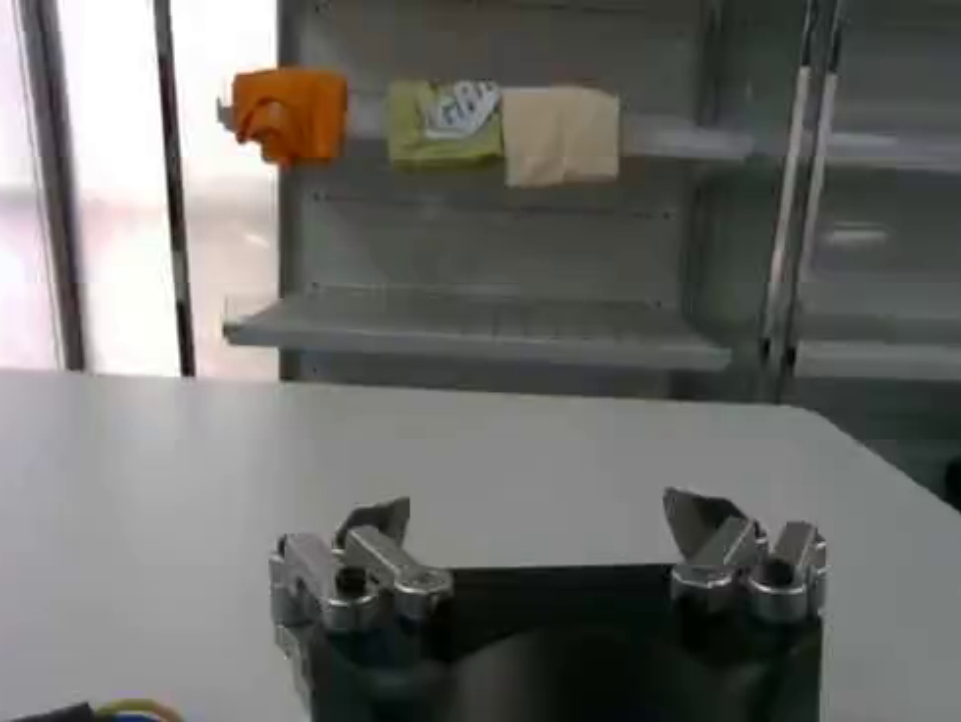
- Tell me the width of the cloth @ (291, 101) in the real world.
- ~18.7 cm
